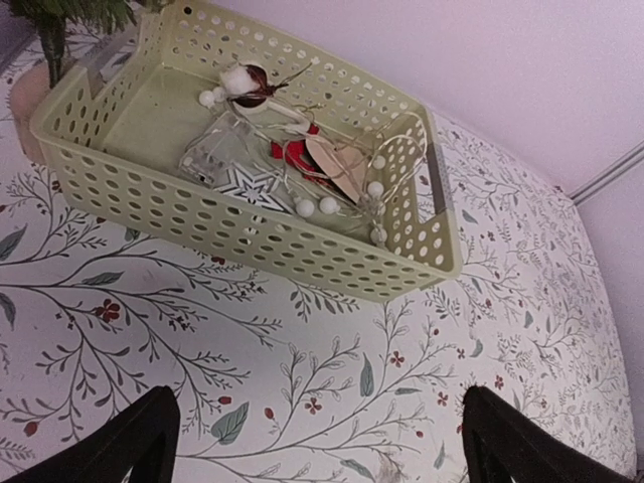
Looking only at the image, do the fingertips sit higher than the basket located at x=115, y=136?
No.
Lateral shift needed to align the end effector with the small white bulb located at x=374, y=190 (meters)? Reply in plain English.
That's 0.054m to the right.
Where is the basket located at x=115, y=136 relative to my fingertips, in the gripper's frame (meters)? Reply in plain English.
Go 0.173m to the left, 0.058m up and 0.196m forward.
